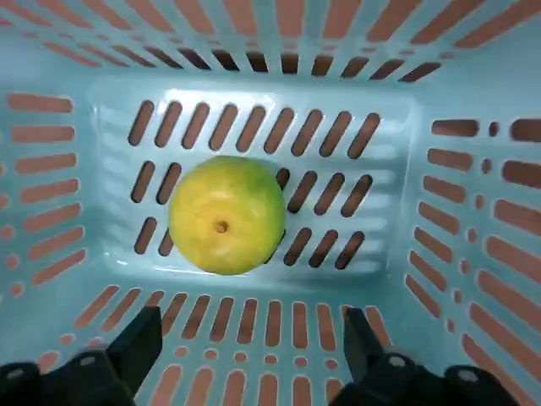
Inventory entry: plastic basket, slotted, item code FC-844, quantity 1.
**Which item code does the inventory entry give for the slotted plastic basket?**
The item code is FC-844.

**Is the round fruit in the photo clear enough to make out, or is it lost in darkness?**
It is clear enough to make out, with adequate light on it.

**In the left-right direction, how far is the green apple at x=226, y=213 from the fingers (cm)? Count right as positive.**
-2.0

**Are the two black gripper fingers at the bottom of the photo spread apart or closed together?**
The gripper fingers are spread apart.

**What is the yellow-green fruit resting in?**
It is resting in a light blue-green plastic basket with slotted sides and bottom.

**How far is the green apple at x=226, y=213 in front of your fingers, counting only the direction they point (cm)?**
5.1

